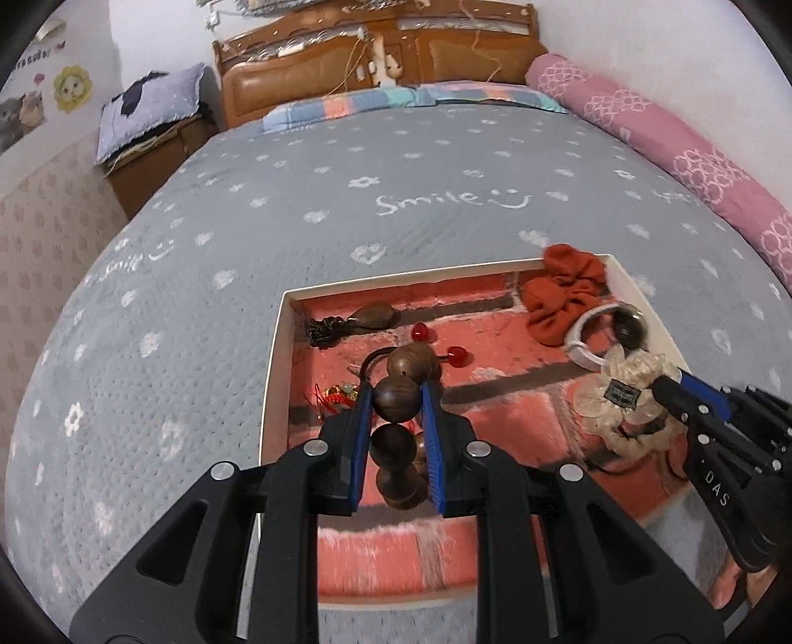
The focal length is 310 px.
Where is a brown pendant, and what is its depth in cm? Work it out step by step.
Pixel: (397, 394)
Endpoints: (397, 375), (397, 422)
Size in the image = 422 - 375 = 47 px
Actual size ~ 1.9 cm
Depth = focal length * actual size / size in the image = 310 * 1.9 / 47 = 12.5 cm
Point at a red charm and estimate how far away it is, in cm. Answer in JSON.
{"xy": [421, 329], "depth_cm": 23.9}
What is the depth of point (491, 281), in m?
0.267
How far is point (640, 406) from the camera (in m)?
0.132
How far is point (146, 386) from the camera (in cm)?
23.1
